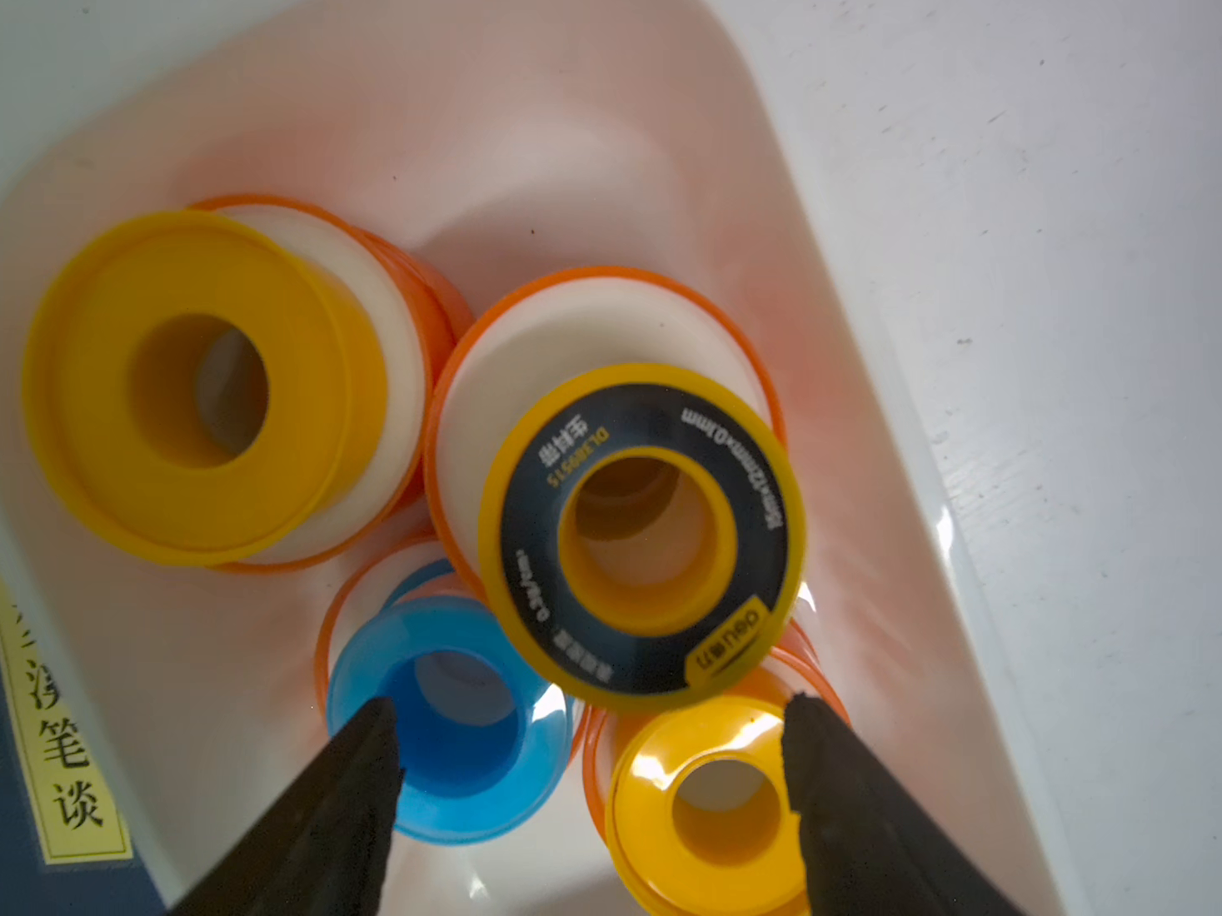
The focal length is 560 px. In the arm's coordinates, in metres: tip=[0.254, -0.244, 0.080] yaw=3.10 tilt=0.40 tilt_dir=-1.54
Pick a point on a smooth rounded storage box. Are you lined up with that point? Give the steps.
Smooth rounded storage box: pixel (508, 98)
Spot straight below the gripper: (608, 726)
Error right in the image ≈ -0.026 m
Error up in the image ≈ 0.117 m
Image right, in the arm's axes = (cos(yaw), sin(yaw)) = (cos(3.10), sin(3.10)) = (-0.999, 0.042)
Image up, in the arm's axes = (-sin(yaw), cos(yaw)) = (-0.042, -0.999)
Move = error right × image right + error up × image up = -0.026 × (-0.999, 0.042) + 0.117 × (-0.042, -0.999) = (0.021, -0.118) m
Target = tip + move = (0.254, -0.244) + (0.021, -0.118) = (0.275, -0.362) m
Length of the move = √(0.021² + (-0.118)²) = 0.120 m
Lined up (within 0.02 m)? 0.120 ≥ 0.02, so no
